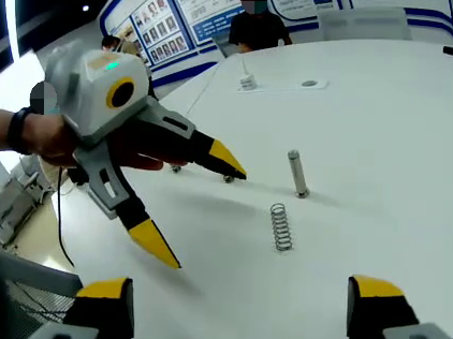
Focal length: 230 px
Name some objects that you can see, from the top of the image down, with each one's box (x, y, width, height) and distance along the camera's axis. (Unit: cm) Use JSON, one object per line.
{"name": "small metal part", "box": [288, 150, 22, 48], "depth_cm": 24.4}
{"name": "metal spring", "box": [271, 203, 22, 49], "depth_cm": 21.1}

